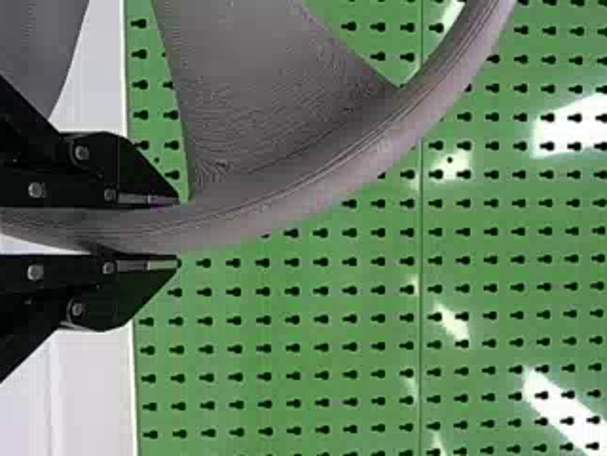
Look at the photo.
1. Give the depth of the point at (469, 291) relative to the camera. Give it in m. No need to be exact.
0.70 meters
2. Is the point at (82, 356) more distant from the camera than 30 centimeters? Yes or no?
yes
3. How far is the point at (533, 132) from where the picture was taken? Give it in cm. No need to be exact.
68 centimeters
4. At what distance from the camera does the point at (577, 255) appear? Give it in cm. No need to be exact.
69 centimeters
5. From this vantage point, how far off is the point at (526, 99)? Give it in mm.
677 millimeters
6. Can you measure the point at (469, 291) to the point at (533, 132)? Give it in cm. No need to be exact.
30 centimeters
